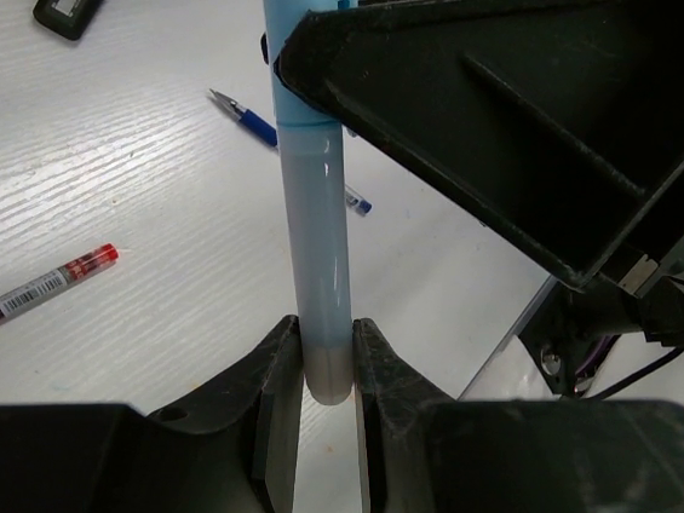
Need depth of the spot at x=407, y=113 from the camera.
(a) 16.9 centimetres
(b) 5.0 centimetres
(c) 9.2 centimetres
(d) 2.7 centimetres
c
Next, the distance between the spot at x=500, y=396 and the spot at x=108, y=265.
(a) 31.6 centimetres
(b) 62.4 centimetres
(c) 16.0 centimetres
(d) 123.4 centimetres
a
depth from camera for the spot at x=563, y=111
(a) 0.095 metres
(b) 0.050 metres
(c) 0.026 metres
a
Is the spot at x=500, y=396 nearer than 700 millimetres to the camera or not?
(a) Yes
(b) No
a
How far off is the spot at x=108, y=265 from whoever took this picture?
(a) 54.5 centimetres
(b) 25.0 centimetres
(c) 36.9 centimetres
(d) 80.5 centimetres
b
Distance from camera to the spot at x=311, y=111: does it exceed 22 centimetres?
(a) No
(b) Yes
a
